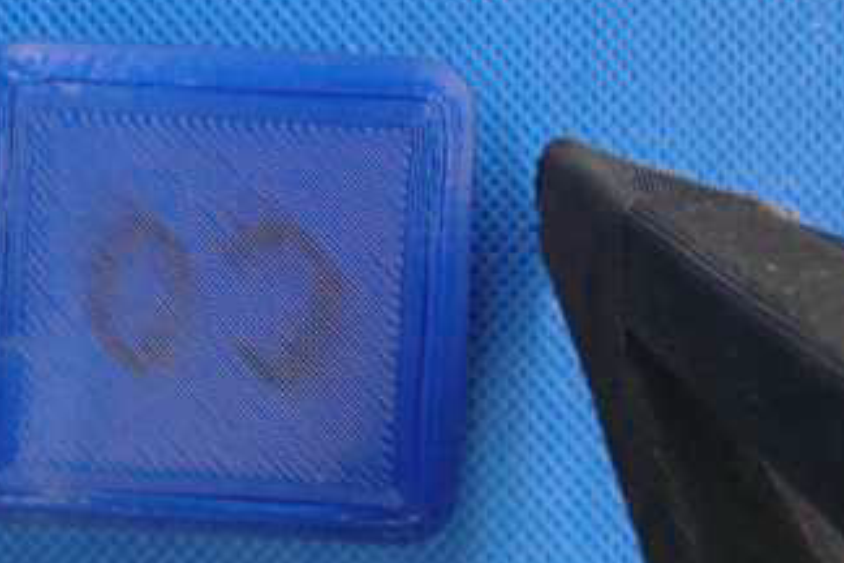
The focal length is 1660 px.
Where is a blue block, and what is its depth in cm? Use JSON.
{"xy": [220, 285], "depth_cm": 14.2}
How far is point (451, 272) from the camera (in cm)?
14.2
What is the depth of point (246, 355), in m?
0.142
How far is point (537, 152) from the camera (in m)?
0.173
